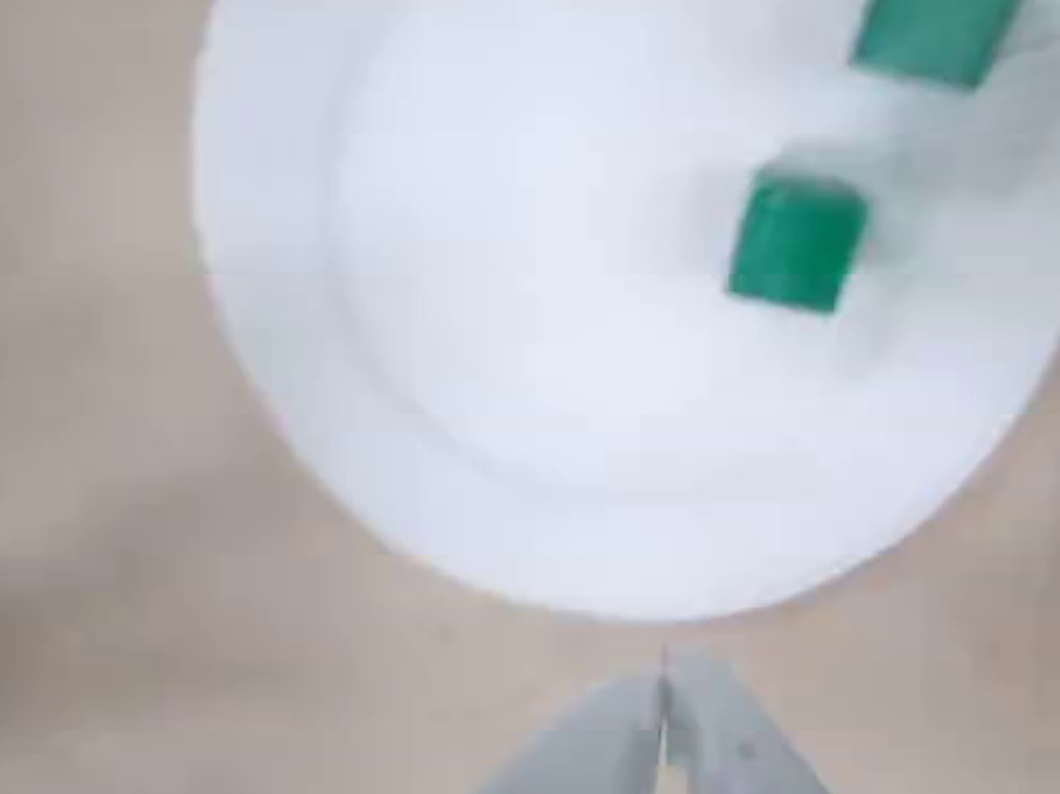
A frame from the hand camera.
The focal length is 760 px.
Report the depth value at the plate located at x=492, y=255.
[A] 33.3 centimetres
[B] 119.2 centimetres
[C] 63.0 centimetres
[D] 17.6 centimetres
D
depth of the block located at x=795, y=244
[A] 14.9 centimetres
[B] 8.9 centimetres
A
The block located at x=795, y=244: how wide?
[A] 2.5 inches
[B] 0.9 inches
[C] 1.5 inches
B
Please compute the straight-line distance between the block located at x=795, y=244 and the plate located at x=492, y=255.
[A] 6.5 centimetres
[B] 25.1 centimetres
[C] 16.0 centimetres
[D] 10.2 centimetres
A
